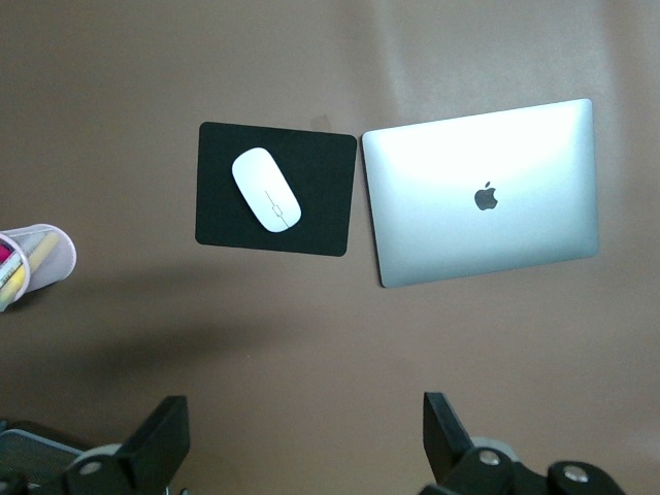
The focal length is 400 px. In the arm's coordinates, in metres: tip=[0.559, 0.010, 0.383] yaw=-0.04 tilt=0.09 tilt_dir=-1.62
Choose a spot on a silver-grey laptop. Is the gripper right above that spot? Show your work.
Silver-grey laptop: at (487, 193)
Going straight down, the gripper lands at: (325, 246)
Offset right in the image ≈ 0.216 m
Offset up in the image ≈ 0.068 m
Image right, in the arm's axes = (cos(yaw), sin(yaw)) = (cos(-0.04), sin(-0.04)) = (0.999, -0.040)
Image up, in the arm's axes = (-sin(yaw), cos(yaw)) = (0.040, 0.999)
Move = offset right × image right + offset up × image up = 0.216 × (0.999, -0.040) + 0.068 × (0.040, 0.999) = (0.219, 0.059) m
New position = tip + move = (0.559, 0.010) + (0.219, 0.059) = (0.778, 0.069) m
Distance to move = √(0.219² + 0.059²) = 0.227 m
Lined up (within 0.02 m)? 0.227 ≥ 0.02, so no
